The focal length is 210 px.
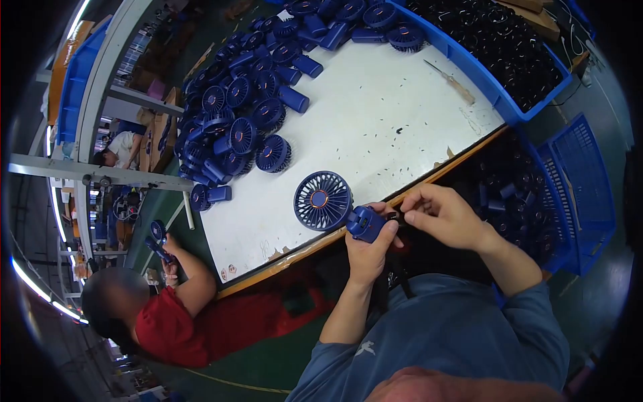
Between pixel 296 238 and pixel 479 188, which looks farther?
pixel 479 188

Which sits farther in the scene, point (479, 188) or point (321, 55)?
point (479, 188)

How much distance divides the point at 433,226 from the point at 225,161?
518 mm

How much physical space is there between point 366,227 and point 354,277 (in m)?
0.10

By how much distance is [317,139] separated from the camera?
1.473 feet

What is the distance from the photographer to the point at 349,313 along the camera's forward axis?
338mm

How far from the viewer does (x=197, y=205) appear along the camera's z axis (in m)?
0.58

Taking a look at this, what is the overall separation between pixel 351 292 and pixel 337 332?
0.11 meters

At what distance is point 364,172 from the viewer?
398 millimetres

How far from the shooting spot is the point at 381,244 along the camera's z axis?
0.935 ft

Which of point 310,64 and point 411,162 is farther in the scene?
point 310,64

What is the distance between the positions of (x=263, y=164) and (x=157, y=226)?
0.65 m

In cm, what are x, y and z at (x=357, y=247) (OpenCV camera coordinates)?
(4.8, 7.3, 30.1)

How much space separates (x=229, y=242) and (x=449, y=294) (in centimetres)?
59.0

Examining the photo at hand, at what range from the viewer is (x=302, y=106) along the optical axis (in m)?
0.44

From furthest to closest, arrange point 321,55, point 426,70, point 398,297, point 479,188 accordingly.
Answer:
1. point 479,188
2. point 321,55
3. point 398,297
4. point 426,70

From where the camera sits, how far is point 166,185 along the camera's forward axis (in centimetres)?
56.7

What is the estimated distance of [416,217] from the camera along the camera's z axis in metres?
0.27

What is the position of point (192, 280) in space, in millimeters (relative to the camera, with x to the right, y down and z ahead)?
(-424, 262, 521)

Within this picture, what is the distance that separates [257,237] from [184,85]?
3.874 ft

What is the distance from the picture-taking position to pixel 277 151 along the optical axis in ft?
1.46

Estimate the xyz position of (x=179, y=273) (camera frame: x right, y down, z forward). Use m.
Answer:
(-0.666, 0.343, 0.724)

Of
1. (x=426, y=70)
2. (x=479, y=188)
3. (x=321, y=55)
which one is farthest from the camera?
(x=479, y=188)
